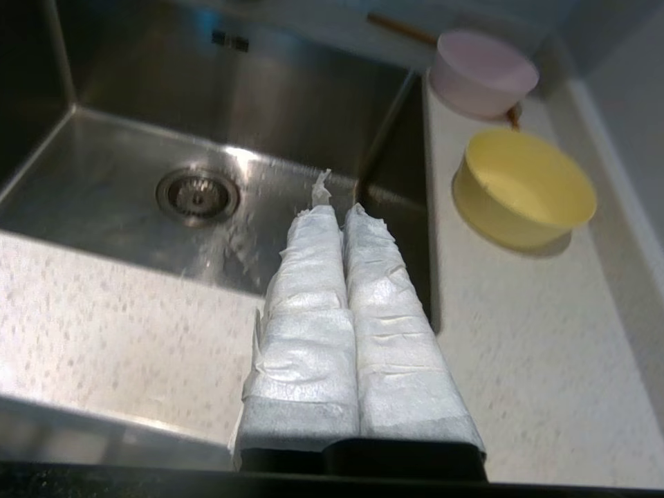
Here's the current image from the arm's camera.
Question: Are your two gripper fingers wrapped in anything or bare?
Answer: Wrapped in white tape-like material

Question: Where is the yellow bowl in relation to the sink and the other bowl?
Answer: The yellow bowl is on the counter to the right of the sink, next to the pale pink bowl.

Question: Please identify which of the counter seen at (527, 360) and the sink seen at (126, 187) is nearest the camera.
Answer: The counter.

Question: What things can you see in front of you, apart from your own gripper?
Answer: A metal sink, a speckled counter, two bowls and a brown stick-like handle

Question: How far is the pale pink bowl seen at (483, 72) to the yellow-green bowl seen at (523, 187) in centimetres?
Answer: 16.5 cm.

